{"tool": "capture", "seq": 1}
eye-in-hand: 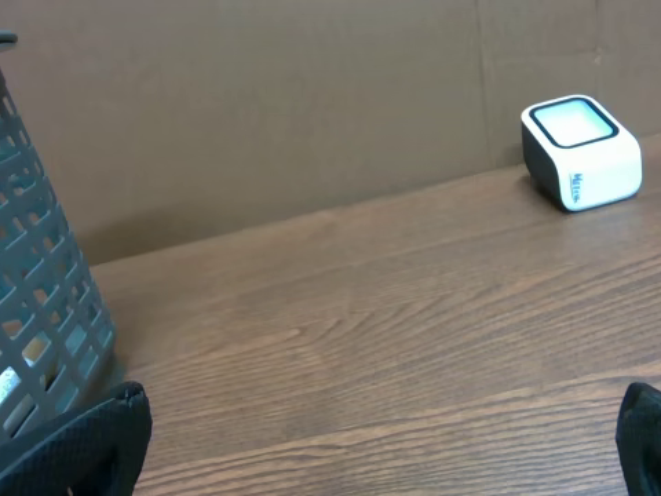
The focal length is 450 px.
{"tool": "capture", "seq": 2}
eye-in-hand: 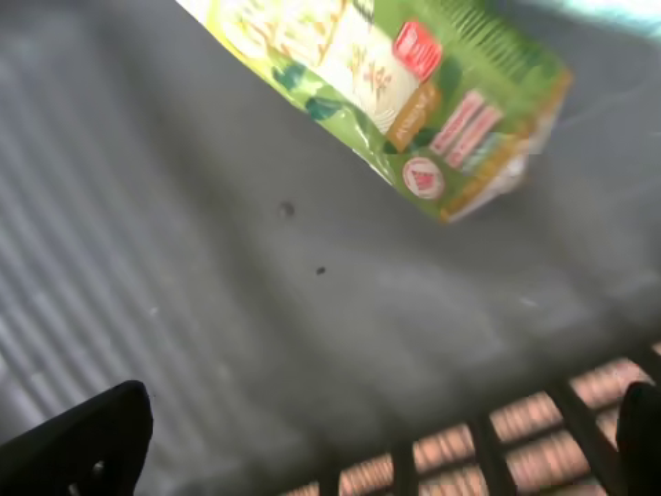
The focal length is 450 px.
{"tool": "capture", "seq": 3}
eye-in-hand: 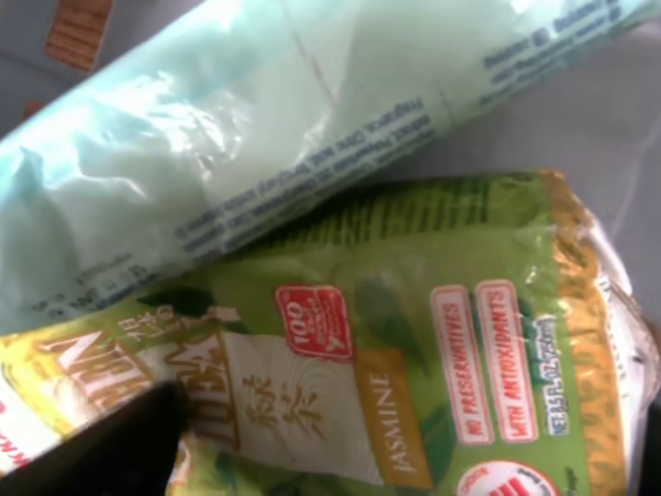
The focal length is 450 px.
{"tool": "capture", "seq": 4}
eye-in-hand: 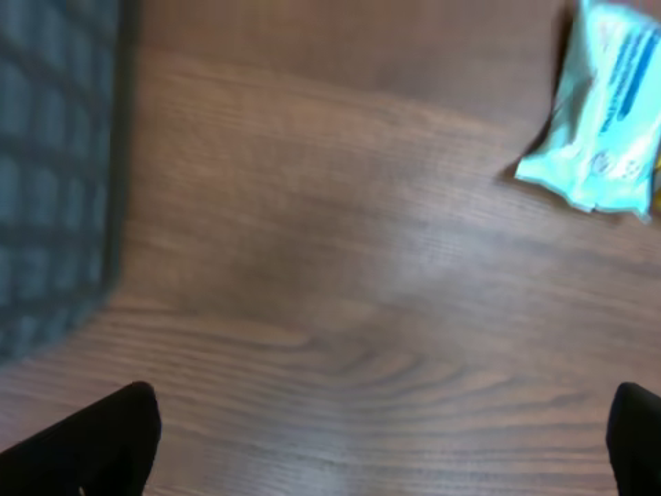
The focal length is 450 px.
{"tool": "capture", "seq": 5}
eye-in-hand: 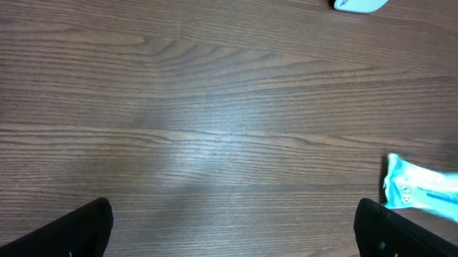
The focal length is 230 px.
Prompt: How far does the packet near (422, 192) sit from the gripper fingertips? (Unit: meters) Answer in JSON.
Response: {"answer_m": 0.408}

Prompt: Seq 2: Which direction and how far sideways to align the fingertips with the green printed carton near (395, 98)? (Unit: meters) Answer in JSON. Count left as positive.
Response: {"left_m": -0.007}

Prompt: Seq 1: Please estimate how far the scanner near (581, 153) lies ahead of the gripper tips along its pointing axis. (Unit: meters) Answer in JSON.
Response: {"answer_m": 0.382}

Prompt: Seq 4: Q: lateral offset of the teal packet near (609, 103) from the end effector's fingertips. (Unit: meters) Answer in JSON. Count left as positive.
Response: {"left_m": -0.134}

